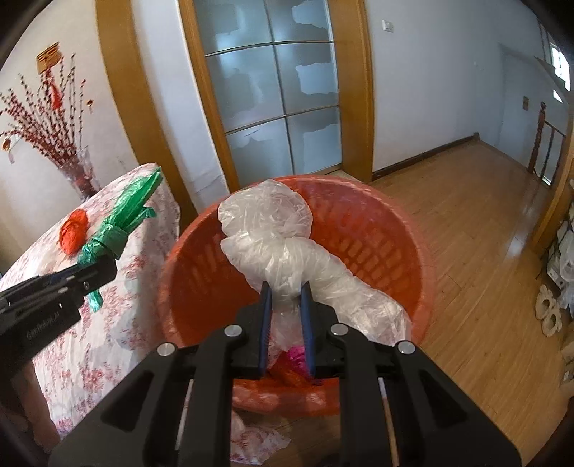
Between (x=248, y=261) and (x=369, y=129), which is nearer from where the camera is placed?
(x=248, y=261)

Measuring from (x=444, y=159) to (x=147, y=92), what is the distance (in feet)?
8.503

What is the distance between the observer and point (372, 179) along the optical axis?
162.0 centimetres

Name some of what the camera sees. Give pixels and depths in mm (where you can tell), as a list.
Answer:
- knotted clear plastic bag (283, 248)
- round orange slatted plastic basket (401, 230): 216 mm

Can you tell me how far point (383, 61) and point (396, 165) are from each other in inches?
35.68

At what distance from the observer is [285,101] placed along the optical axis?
1.253 meters

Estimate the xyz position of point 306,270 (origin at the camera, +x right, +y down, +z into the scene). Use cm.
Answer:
(1.1, 1.9, 11.4)

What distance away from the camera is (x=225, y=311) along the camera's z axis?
0.304 m

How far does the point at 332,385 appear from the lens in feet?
0.400

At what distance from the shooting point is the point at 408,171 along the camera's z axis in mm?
1689

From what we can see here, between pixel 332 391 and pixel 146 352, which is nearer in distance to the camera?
pixel 332 391

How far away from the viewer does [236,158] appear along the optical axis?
1353 millimetres

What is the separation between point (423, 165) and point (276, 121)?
148.0 cm

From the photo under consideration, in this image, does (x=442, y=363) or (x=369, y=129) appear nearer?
(x=442, y=363)

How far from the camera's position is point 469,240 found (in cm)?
105.1

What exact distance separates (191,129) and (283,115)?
689mm

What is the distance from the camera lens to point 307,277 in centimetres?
11.3

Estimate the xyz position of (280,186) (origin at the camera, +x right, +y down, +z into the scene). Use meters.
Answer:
(-0.004, -0.035, 0.159)
